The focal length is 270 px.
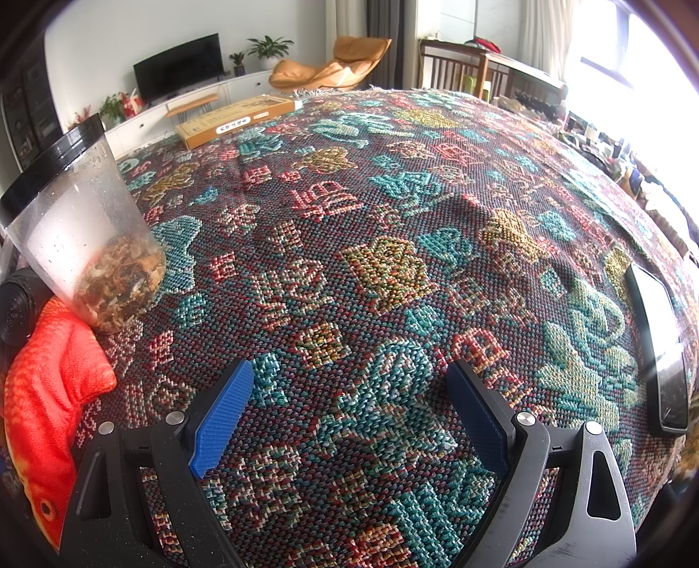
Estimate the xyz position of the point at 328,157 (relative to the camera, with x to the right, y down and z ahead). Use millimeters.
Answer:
(-17, -126, 238)

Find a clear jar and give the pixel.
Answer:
[83,236]

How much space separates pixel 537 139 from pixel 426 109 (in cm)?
20.9

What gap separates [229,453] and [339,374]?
6.1 centimetres

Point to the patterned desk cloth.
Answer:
[393,219]

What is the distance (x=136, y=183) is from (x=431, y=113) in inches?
17.45

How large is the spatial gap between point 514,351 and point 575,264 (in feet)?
0.36

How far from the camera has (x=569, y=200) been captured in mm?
212

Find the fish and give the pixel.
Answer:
[48, 393]

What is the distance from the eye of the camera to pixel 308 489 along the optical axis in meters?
0.08

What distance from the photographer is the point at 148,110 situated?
1.56 meters

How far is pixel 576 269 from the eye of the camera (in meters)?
0.15

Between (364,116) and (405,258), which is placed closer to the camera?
(405,258)

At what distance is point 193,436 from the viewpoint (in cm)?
6.0

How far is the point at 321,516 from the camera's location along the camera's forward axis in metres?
0.08

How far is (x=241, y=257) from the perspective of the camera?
159 mm

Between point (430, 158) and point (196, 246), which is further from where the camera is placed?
point (430, 158)

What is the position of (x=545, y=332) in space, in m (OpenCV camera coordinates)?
(0.111, 0.024, 0.120)

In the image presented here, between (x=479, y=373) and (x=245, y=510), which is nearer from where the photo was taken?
(x=245, y=510)

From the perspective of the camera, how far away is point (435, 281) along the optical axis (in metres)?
0.14
